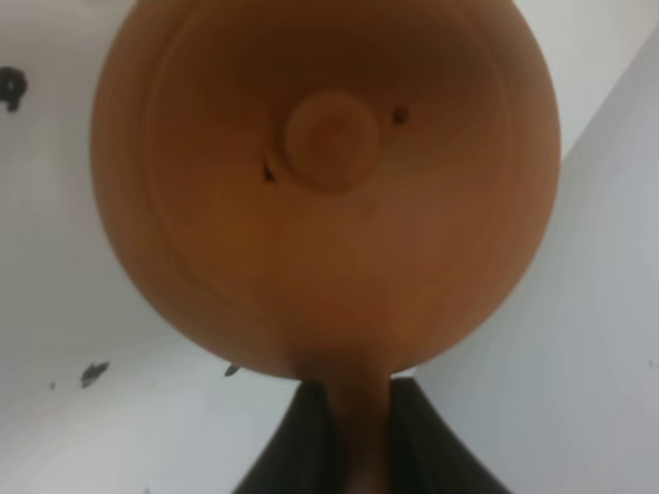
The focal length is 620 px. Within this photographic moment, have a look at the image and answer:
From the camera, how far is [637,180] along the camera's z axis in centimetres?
42.5

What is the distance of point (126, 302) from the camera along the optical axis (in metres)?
0.206

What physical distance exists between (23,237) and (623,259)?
37.9 centimetres

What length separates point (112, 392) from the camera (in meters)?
0.226

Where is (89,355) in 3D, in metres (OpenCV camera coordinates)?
(-0.079, 0.035, 0.207)

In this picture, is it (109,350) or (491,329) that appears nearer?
(109,350)

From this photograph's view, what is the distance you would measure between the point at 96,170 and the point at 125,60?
3.0 centimetres

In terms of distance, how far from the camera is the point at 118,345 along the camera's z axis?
215 millimetres

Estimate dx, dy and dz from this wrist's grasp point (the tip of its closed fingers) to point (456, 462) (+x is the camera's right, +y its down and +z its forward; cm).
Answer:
(1.3, -0.2, -3.4)

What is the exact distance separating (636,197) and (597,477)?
0.614 feet

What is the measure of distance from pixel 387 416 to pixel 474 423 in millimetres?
379

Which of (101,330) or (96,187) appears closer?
(96,187)

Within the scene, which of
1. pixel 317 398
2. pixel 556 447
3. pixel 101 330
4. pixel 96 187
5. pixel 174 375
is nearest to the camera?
pixel 317 398

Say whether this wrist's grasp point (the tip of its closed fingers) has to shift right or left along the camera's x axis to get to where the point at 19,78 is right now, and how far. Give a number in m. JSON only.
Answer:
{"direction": "left", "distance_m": 0.075}

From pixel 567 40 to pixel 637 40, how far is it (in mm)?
100

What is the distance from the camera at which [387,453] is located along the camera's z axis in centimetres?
10.3

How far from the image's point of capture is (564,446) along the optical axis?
42.1cm

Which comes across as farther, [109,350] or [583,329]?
[583,329]

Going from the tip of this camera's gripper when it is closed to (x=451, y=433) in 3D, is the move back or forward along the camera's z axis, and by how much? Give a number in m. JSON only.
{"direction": "back", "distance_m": 0.028}

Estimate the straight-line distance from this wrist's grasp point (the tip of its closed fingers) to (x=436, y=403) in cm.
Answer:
37.1

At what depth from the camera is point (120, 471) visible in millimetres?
258

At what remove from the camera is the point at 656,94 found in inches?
16.93

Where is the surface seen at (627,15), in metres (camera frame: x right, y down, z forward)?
(0.175, -0.137, 0.364)

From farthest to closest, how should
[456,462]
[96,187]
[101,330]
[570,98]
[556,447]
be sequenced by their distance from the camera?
[556,447], [570,98], [101,330], [96,187], [456,462]

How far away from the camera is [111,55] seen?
0.502 ft

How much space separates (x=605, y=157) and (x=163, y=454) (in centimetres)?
35.0

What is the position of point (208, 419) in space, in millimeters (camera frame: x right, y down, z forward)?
(-54, 77, 284)
